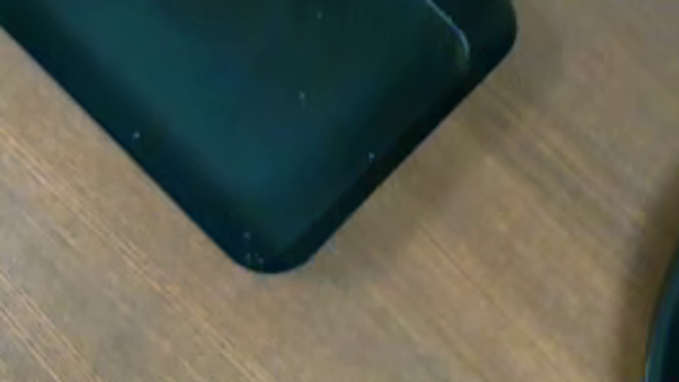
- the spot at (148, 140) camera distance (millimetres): 396
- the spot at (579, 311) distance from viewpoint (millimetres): 428
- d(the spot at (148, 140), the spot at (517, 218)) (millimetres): 188
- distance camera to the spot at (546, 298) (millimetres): 425
